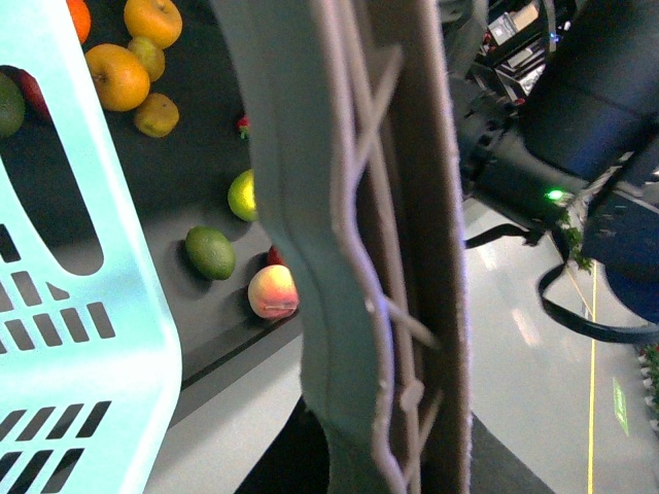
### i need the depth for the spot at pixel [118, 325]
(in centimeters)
22.7 cm

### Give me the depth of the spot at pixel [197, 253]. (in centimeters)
52.8 cm

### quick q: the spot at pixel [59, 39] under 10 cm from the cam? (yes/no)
No

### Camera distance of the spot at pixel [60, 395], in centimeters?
23.3 cm

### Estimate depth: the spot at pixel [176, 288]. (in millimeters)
520 mm

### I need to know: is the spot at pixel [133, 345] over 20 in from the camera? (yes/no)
No

